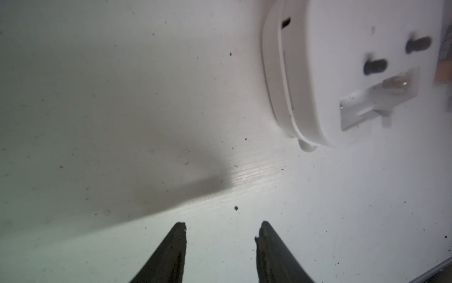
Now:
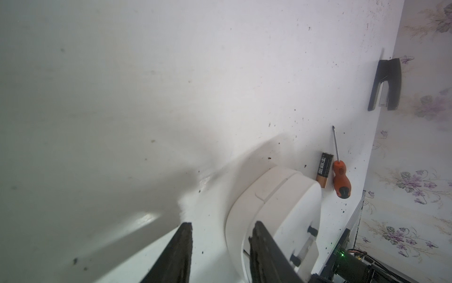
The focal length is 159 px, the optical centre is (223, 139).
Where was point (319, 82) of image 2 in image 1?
out of view
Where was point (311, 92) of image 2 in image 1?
out of view
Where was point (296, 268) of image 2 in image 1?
[377, 117]
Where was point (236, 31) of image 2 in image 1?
out of view
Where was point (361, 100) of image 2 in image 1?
out of view
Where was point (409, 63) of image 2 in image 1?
out of view
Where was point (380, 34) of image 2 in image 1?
out of view
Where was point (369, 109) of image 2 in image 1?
out of view
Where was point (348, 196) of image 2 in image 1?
out of view
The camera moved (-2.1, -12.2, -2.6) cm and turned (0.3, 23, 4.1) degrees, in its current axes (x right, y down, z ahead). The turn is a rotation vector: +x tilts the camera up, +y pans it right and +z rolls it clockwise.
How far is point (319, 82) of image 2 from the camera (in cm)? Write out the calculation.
Same point in image 1: out of view, so can't triangulate
Estimated depth ≈ 18.6 cm
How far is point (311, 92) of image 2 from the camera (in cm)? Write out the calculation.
Same point in image 1: out of view, so can't triangulate
Estimated depth ≈ 17.7 cm
